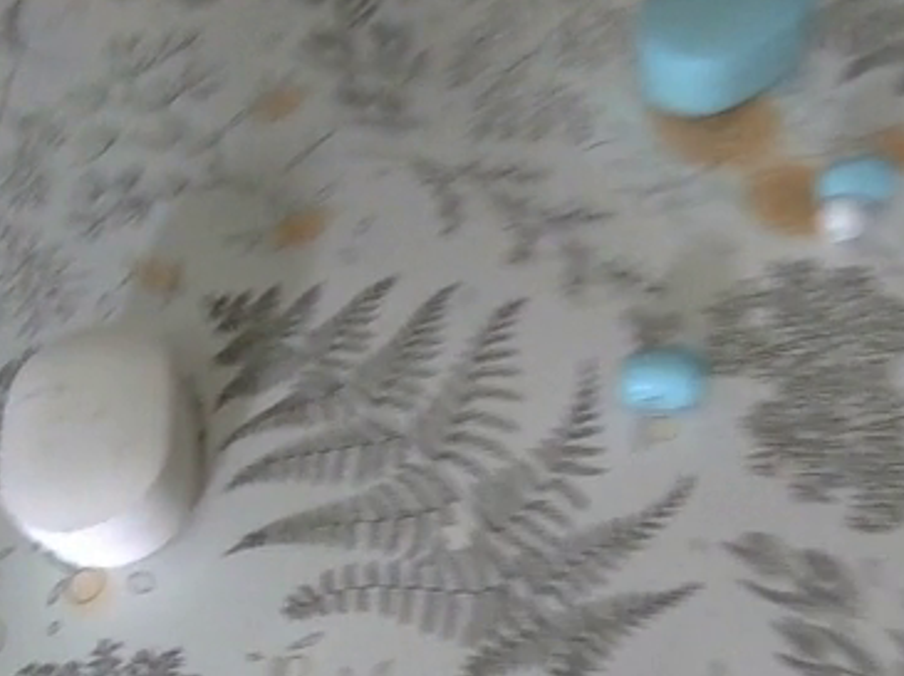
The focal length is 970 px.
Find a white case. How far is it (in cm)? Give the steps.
Location: (102, 444)
Edge pixels: (101, 330), (101, 568)
Span in pixels = 568 - 330 = 238 px
Real span ≈ 5.9 cm
Distance from the camera = focal length × real span / span in pixels = 970 × 5.9 / 238 = 24.0 cm
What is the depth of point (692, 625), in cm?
21.8
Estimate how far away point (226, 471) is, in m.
0.244
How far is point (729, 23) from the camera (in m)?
0.284
